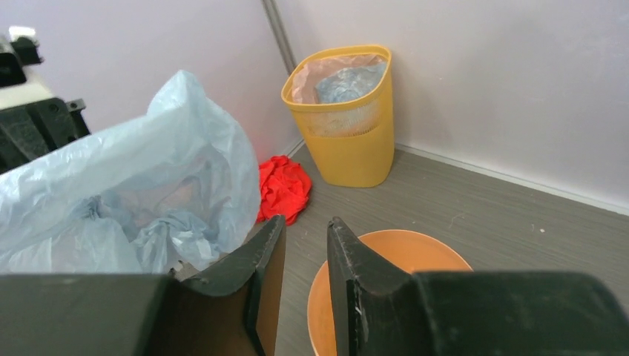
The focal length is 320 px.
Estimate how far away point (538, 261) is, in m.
0.634
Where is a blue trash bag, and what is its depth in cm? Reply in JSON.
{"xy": [138, 199], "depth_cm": 19.5}
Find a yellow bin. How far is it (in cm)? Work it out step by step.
Position in the image: (352, 152)
Opposite edges: (335, 48), (340, 186)
Size in the image = √((340 - 335)² + (186 - 48)²) = 138 px
Physical size ≈ 36.9 cm
Distance from the camera = focal length × physical size / size in the image = 320 × 36.9 / 138 = 85.6 cm
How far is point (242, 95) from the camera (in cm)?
95.2
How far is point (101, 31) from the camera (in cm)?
65.2
